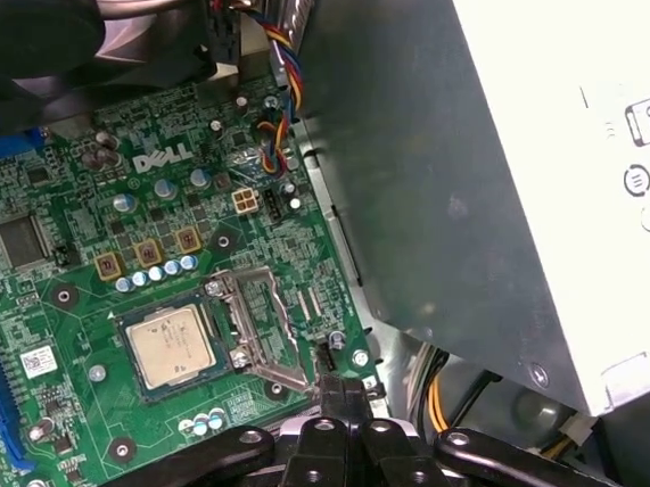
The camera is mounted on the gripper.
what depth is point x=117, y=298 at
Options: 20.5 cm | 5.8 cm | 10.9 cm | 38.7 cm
20.5 cm

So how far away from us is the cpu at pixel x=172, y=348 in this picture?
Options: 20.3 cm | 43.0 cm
20.3 cm

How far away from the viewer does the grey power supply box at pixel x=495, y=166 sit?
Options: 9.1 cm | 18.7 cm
9.1 cm

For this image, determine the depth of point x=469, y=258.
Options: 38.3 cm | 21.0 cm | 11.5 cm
11.5 cm

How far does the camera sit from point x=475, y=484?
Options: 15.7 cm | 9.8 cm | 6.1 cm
9.8 cm

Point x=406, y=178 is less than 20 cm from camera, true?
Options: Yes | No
Yes

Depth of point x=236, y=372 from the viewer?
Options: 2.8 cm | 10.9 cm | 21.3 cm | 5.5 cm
21.3 cm

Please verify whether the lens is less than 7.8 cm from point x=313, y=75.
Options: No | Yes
No

